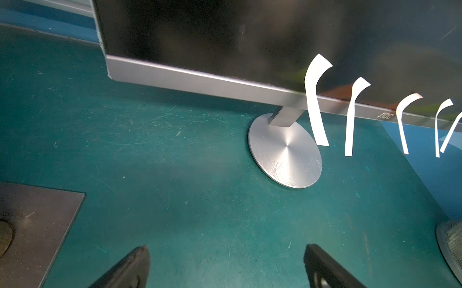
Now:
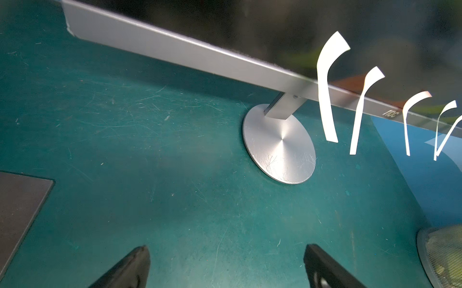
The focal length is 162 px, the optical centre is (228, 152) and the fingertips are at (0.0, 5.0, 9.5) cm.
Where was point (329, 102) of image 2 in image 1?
[319, 111]
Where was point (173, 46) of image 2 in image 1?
[184, 79]
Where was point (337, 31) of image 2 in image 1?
[319, 54]
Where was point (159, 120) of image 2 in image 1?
[171, 135]
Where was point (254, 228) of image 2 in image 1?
[264, 232]
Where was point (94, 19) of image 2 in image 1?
[127, 67]
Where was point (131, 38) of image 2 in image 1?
[153, 76]
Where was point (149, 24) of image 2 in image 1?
[166, 65]
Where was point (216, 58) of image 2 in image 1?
[218, 84]
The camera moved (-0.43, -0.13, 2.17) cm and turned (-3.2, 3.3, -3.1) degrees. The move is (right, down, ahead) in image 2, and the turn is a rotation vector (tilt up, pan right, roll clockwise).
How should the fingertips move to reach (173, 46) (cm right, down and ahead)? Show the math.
Match in image 1: (184, 79)
Lens distortion: small
Corrected for the turn = (184, 79) rotated by (3.2, -3.3, 3.1) degrees = (177, 64)
Shift in y = 64 − 46 = 18 px
Pixels from centre = 64 − 152 = -88 px
Depth = (focal length × move down − pixels from centre × move ahead) / shift = (162 × (-0.13) − (-88) × 2.17) / 18 = (-21.06 − (-190.96)) / 18 = 169.9 / 18 = 9.4 cm
Right of the camera ≈ -3.2 cm
Down from the camera ≈ -5.8 cm
Offset = (right, down, depth) − fingertips = (-3.2, -5.8, 9.4) − (0.0, 5.0, 9.5) = (-3.2, -10.8, -0.1) cm
Is that point where the fingertips would close? no
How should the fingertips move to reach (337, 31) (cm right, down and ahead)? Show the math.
Match in image 1: (319, 54)
Lens distortion: small
Corrected for the turn = (319, 54) rotated by (3.2, -3.3, 3.1) degrees = (315, 49)
Shift in x = 315 − 337 = -22 px
Pixels from centre = 315 − 228 = 87 px
Depth = (focal length × move right − pixels from centre × move ahead) / shift = (162 × (-0.43) − 87 × 2.17) / (-22) = (-69.66 − 188.79) / (-22) = -258.45 / (-22) = 11.7 cm
Right of the camera ≈ 7.9 cm
Down from the camera ≈ -8.2 cm
Offset = (right, down, depth) − fingertips = (7.9, -8.2, 11.7) − (0.0, 5.0, 9.5) = (7.9, -13.2, 2.2) cm
Is that point where the fingertips would close? no
